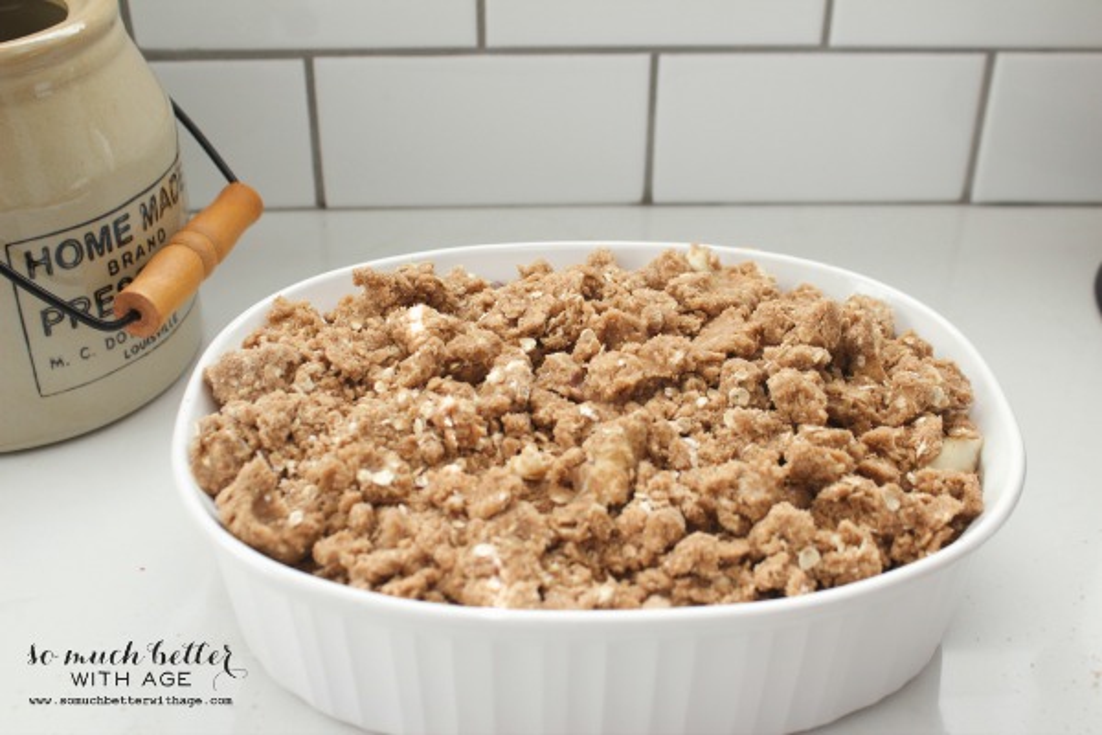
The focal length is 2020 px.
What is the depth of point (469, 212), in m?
0.973
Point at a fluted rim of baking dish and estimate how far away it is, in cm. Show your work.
Pixel: (619, 616)
Edge pixels: (171, 462), (1023, 454)
Size in the image = √((1023 - 171)² + (462 - 454)²) = 852 px
Real size ≈ 28.4 cm
Distance from the camera = focal length · real size / size in the image = 2020 · 28.4 / 852 = 67.3 cm
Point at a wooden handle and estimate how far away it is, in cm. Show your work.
Pixel: (188, 260)
Edge pixels: (127, 329), (254, 190)
Size in the image = √((254 - 127)² + (329 - 190)²) = 188 px
Real size ≈ 7.4 cm
Distance from the camera = focal length · real size / size in the image = 2020 · 7.4 / 188 = 79.5 cm
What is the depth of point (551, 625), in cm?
64.2
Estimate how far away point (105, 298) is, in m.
0.786
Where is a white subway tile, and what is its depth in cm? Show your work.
Pixel: (482, 129)
Edge pixels: (320, 129), (643, 125)
Size in the image = √((643 - 320)² + (129 - 125)²) = 323 px
Real size ≈ 15.2 cm
Distance from the camera = focal length · real size / size in the image = 2020 · 15.2 / 323 = 95.1 cm
